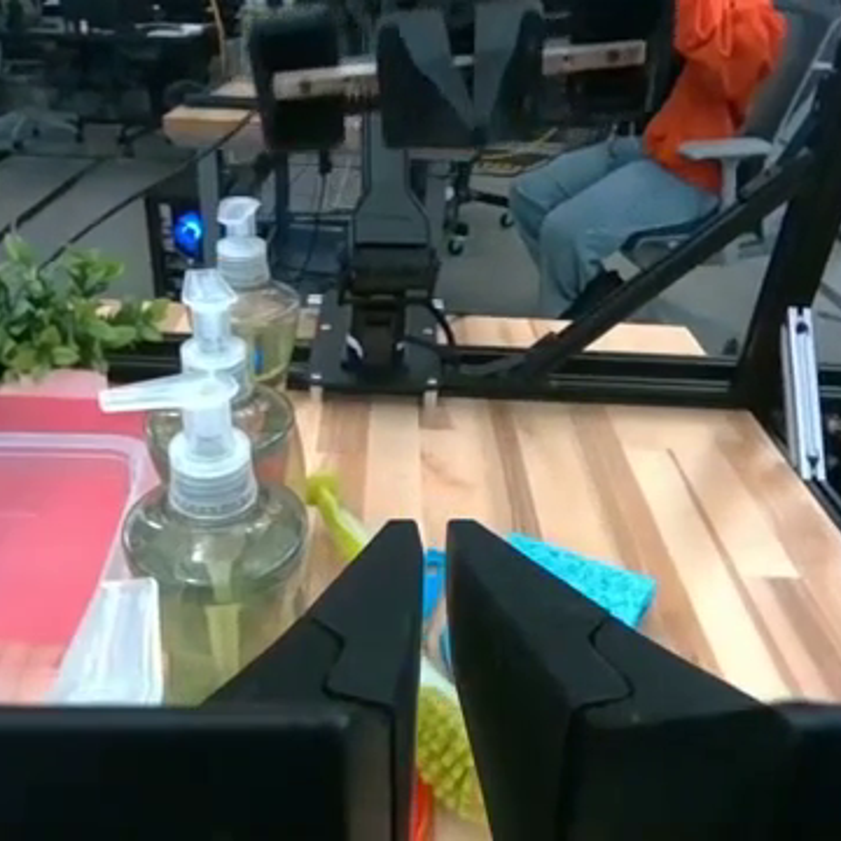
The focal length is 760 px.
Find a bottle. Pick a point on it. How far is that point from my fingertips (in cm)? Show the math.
Where the fingertips would meet: pixel (437, 559), depth ≈ 11.0 cm
Bottle: pixel (213, 526), depth ≈ 22.8 cm
Forward = object depth - fingertip depth = 22.8 - 11.0 = 11.8 cm
Right of the fingertips ≈ -5.6 cm
Down from the fingertips ≈ 1.1 cm
Total distance = √(forward² + right² + down²) = √(11.8² + (-5.6)² + 1.1²) = 13.1 cm
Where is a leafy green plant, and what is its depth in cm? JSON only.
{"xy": [38, 318], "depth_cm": 54.7}
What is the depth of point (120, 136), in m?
3.625
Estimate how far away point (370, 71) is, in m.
0.366
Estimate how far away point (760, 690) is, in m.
0.420
